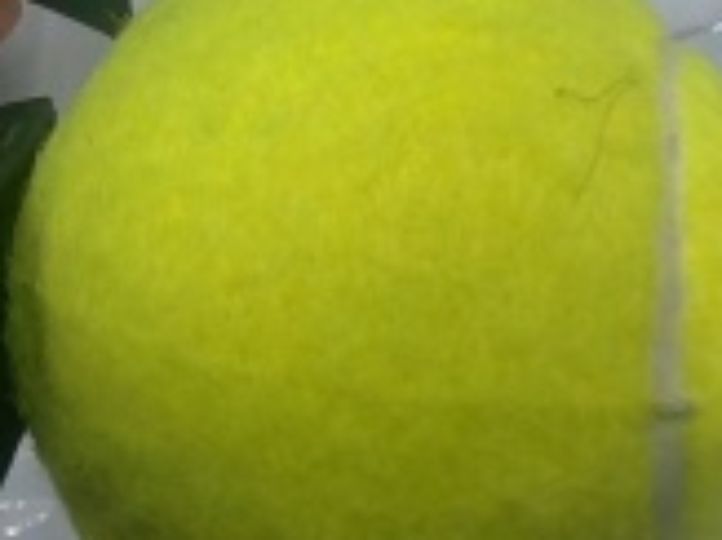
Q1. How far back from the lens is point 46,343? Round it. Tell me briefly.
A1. The depth is 0.08 meters.

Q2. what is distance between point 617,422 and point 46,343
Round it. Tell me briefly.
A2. roughly 0.04 meters

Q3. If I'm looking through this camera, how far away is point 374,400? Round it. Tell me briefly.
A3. 0.07 meters, roughly.

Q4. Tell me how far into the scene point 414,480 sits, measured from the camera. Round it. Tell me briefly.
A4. It's about 0.07 meters away.

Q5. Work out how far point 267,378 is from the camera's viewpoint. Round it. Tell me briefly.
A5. Looks like 0.07 meters.

